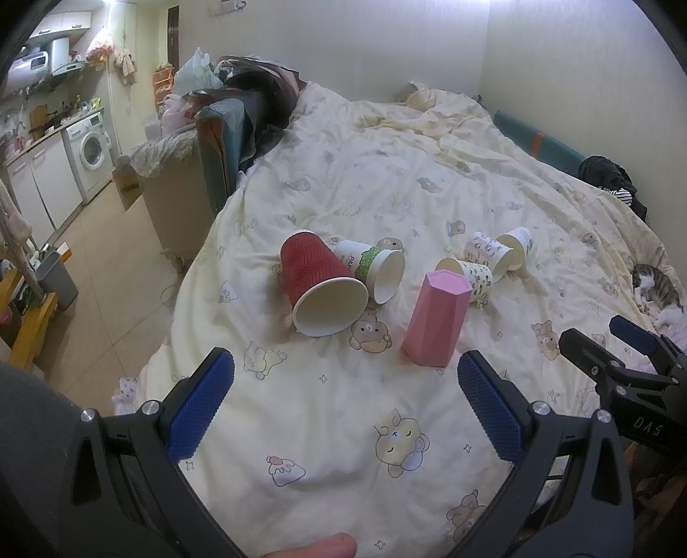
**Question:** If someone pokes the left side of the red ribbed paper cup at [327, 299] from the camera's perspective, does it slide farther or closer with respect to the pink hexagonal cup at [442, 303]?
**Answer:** closer

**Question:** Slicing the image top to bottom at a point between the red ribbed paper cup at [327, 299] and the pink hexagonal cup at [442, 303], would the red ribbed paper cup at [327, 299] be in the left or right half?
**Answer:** left

